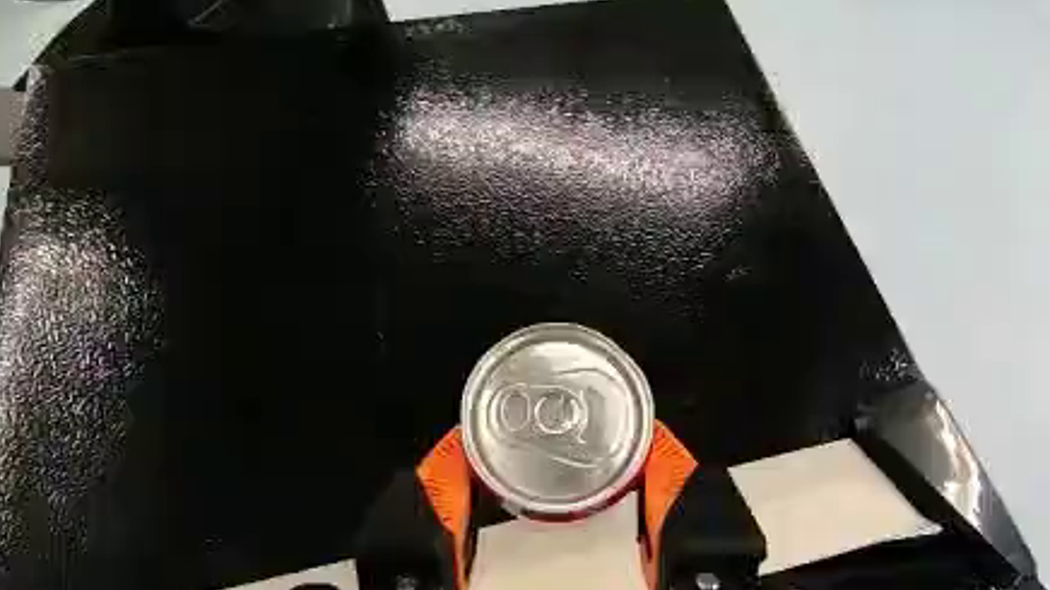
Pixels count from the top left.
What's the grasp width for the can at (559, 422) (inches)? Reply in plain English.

The estimated width of the can at (559, 422) is 2.3 inches.

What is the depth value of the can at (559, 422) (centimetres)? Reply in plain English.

The can at (559, 422) has a depth from the camera of 17.1 centimetres.

